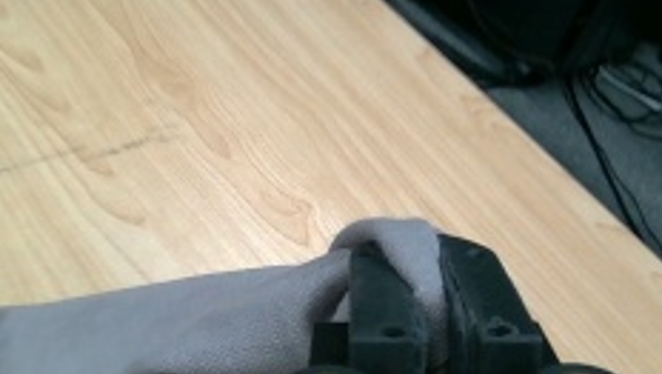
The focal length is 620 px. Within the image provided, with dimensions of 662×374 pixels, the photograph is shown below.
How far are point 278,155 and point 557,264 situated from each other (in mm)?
164

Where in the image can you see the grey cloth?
[392, 249]

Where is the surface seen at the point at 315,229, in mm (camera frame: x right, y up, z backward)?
(-7, -22, -312)

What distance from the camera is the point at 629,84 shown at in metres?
1.787

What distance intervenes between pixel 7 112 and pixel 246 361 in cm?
26.1

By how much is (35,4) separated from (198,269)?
0.208 meters

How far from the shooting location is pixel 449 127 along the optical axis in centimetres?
39.1

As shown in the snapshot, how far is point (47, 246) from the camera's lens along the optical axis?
0.895 feet

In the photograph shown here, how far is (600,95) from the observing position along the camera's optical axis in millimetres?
1709

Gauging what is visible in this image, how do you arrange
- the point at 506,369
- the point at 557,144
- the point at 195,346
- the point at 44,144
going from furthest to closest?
the point at 557,144 → the point at 44,144 → the point at 195,346 → the point at 506,369

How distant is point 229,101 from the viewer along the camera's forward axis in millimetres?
361

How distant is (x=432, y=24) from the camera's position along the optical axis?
1.603m

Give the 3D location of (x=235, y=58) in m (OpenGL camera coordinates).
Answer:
(-0.057, 0.077, -0.389)

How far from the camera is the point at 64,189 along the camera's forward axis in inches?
11.64

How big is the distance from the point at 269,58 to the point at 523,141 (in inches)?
6.69

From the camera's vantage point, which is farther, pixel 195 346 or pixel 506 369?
pixel 195 346

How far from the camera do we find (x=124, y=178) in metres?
0.307

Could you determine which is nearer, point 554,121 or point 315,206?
point 315,206
